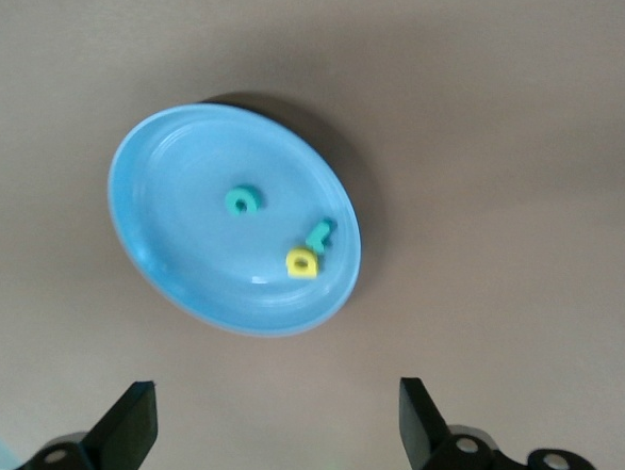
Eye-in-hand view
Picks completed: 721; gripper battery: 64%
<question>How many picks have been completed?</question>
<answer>721 picks</answer>
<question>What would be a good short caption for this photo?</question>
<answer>Small colorful pieces on a blue plate</answer>
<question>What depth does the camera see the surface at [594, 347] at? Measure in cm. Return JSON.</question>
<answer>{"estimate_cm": 30.7}</answer>
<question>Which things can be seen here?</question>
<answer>A blue plate holding two teal pieces and one yellow piece, with two dark gripper jaws at the bottom edge.</answer>
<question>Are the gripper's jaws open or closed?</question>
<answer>Open</answer>
